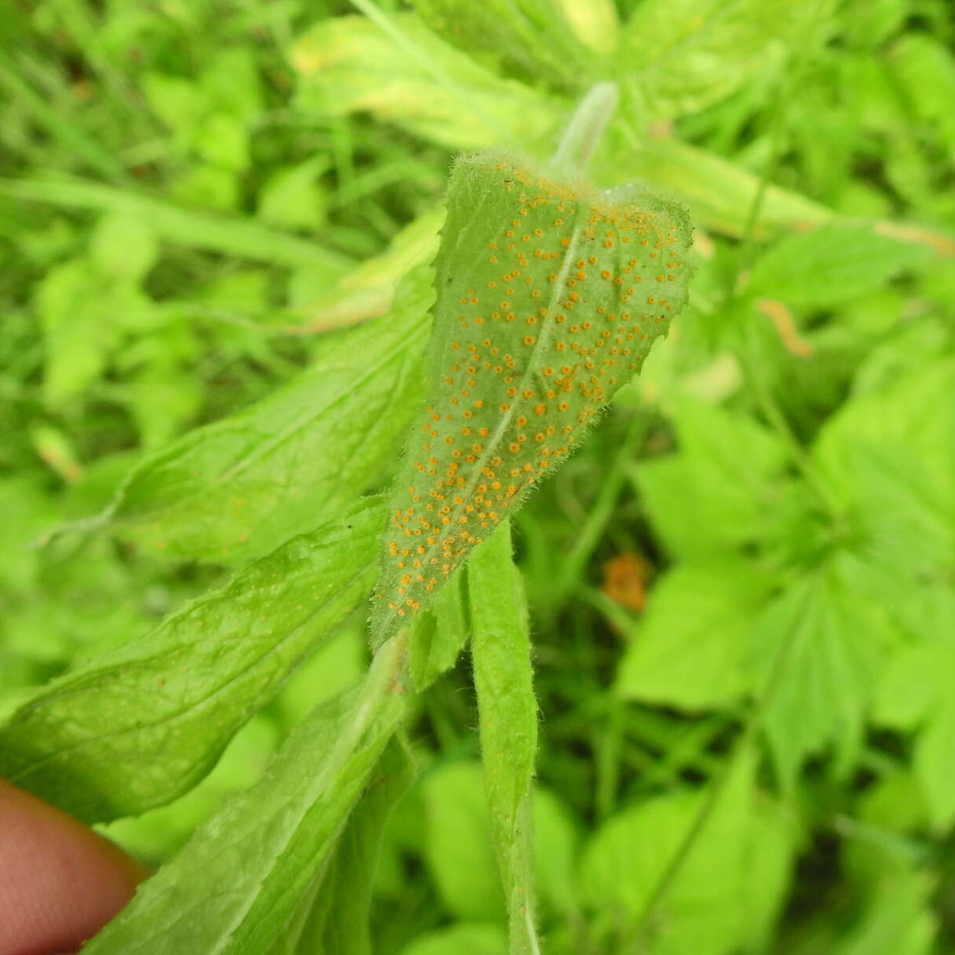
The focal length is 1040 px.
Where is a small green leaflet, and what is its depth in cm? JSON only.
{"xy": [518, 352], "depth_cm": 9.0}
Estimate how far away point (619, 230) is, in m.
0.097
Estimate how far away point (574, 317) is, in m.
0.092
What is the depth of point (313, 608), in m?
0.103
